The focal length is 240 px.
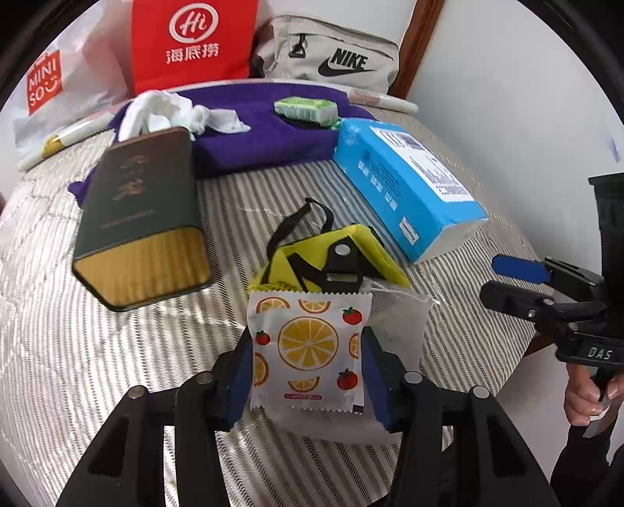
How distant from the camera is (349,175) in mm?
240

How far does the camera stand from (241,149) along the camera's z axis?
0.638ft

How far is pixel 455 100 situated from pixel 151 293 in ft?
2.557

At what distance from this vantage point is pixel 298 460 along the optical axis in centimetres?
10.7

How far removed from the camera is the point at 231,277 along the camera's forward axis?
0.159m

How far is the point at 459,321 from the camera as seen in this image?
18.2 centimetres

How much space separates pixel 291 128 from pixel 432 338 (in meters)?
0.277

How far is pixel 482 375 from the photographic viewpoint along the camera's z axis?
6.22 inches

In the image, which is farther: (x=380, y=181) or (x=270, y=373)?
(x=380, y=181)

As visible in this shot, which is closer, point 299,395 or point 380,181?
point 299,395

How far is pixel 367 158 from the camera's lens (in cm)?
20.2

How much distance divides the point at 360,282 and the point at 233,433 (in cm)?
12.3

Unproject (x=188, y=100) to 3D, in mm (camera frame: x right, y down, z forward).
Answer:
(-143, -203, 205)

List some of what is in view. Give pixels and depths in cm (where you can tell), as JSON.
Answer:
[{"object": "dark tin", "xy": [136, 203], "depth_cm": 9.8}, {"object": "Haidilao bag", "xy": [190, 43]}, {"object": "fruit-print packet", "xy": [309, 351], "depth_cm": 11.1}, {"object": "yellow pouch", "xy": [350, 250], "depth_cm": 16.7}]

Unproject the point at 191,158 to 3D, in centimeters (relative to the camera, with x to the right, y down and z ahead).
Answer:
(-7.8, -7.4, 13.3)

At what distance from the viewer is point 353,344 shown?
11.3cm

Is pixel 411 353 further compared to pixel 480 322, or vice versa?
pixel 480 322

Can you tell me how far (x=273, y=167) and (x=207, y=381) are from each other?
21.6 centimetres
